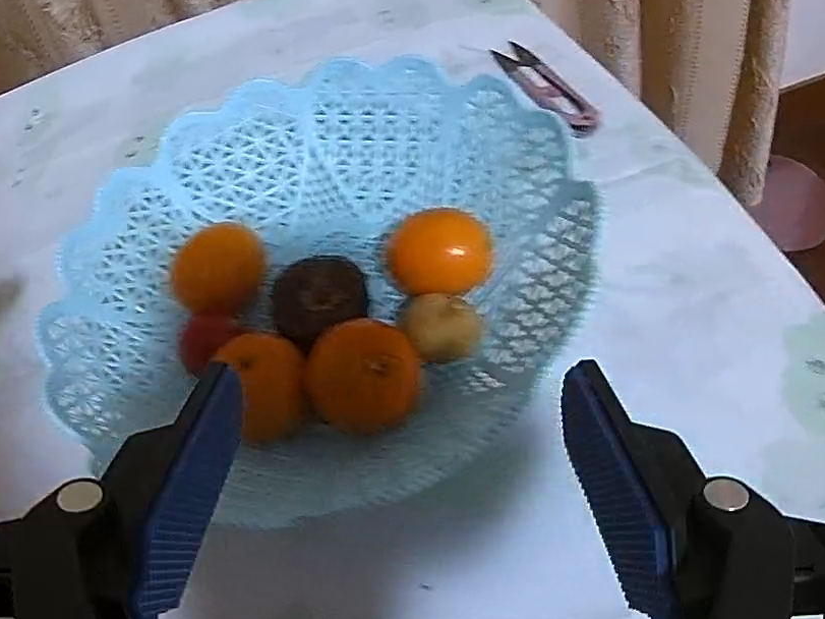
Input: Seen by the camera, which item is not farther right, the small red fruit seen at <202, 336> or the orange seen at <361, 363>?
a. the orange
b. the small red fruit
Output: b
Input: After rotating the picture half a turn, is the small red fruit seen at <202, 336> on the left or right of the orange seen at <361, 363>?
a. left
b. right
Output: b
